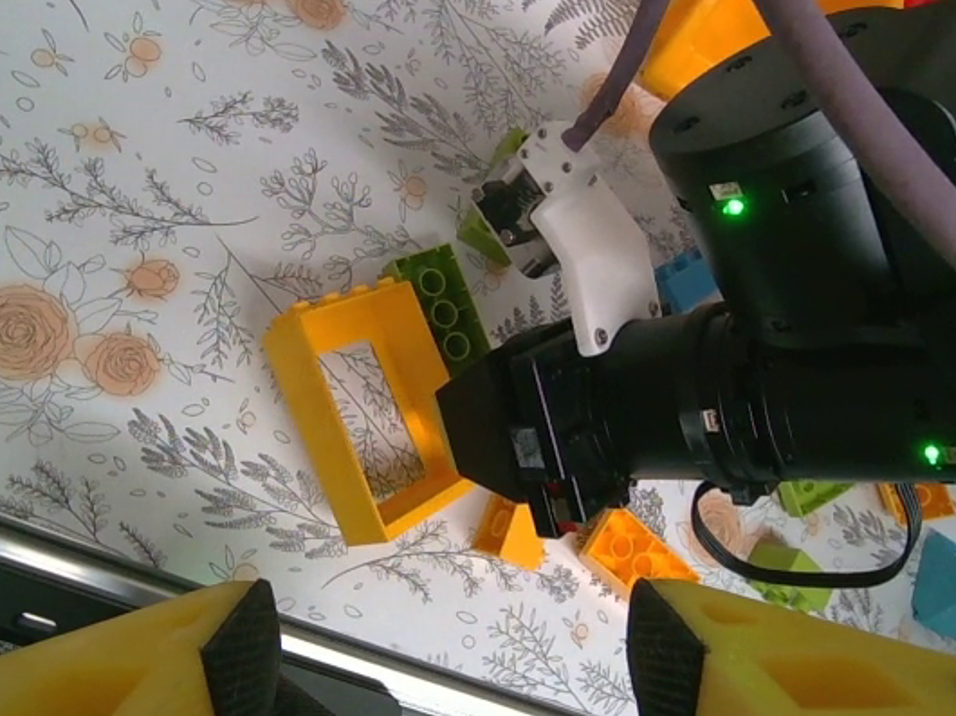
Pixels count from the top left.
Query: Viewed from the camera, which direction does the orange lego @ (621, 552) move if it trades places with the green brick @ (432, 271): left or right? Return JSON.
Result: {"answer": "left"}
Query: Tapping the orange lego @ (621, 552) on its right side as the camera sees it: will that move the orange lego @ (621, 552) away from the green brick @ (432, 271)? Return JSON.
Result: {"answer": "no"}
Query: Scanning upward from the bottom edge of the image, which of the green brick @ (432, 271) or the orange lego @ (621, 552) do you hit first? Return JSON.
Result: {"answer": "the orange lego"}
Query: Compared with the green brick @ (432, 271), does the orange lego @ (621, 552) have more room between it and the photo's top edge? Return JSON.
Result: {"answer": "yes"}
